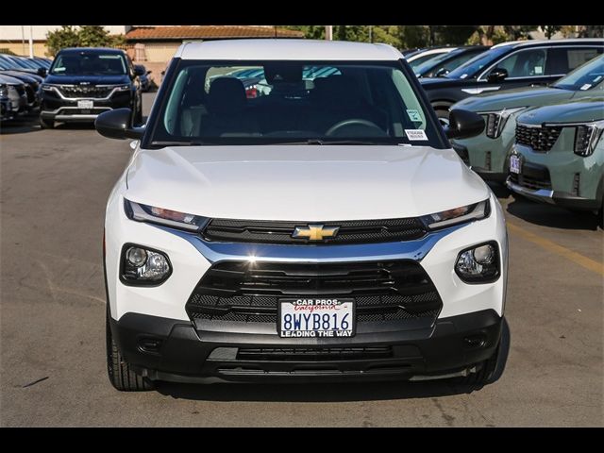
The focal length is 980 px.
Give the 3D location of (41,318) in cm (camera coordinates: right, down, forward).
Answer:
(-165, 58, 621)

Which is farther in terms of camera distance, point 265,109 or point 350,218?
point 265,109

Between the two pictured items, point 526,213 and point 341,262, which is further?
point 526,213

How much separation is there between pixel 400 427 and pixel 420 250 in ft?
2.72

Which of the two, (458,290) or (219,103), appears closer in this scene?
(458,290)

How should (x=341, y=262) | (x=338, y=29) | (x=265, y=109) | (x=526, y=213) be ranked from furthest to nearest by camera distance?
(x=338, y=29) > (x=526, y=213) > (x=265, y=109) > (x=341, y=262)

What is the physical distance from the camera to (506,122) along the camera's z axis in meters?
10.9

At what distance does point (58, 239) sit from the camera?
8766 millimetres

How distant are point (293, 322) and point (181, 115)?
1895 millimetres

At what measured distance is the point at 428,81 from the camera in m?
15.3

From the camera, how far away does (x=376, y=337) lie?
418 cm

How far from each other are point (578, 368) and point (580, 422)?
0.82m

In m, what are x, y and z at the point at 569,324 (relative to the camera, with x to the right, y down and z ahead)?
(1.67, 0.61, 6.11)

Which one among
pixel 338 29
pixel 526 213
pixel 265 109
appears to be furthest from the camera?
pixel 338 29

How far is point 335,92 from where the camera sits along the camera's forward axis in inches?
231

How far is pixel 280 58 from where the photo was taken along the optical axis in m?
6.00

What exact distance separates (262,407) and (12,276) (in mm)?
3393

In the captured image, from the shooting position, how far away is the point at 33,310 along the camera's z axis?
20.9 ft

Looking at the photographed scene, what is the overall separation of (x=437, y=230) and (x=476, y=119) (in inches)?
75.0

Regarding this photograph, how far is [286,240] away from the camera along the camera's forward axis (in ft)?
13.8

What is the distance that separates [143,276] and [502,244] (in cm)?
163

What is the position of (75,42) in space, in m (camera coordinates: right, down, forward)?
(-14.55, -11.77, 62.81)

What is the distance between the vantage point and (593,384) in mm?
5008
